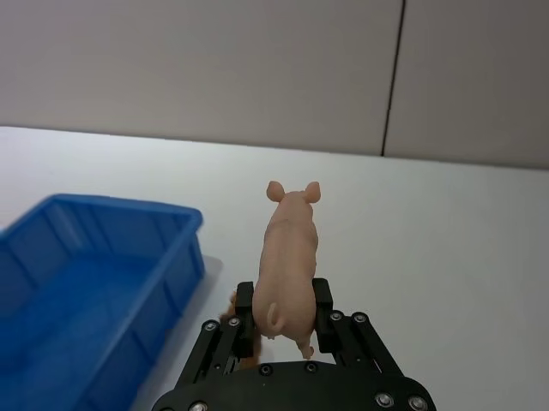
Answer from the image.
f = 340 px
The spot at pixel (360, 130) is less than 30 cm from camera, true? Answer yes or no. Answer: No.
Find a pink pig and give the pixel. Answer: (290, 243)
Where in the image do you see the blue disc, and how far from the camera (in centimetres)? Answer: Not in the image.
The spot at pixel (171, 262) is how far from the camera? Answer: 27.0 cm.
